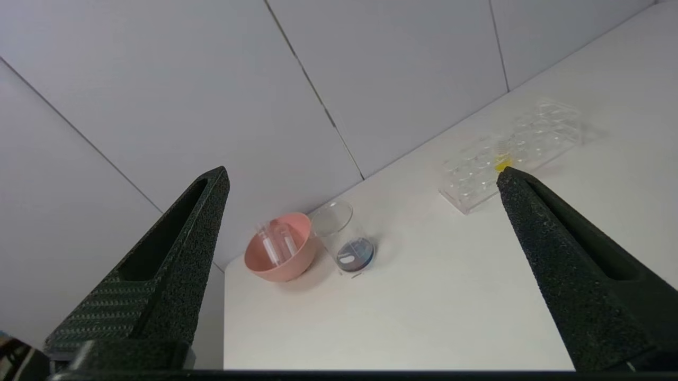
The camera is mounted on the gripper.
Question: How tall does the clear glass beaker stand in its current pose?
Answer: 8.8 cm

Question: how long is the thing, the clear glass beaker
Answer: 12.6 cm

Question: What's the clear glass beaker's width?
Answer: 7.1 cm

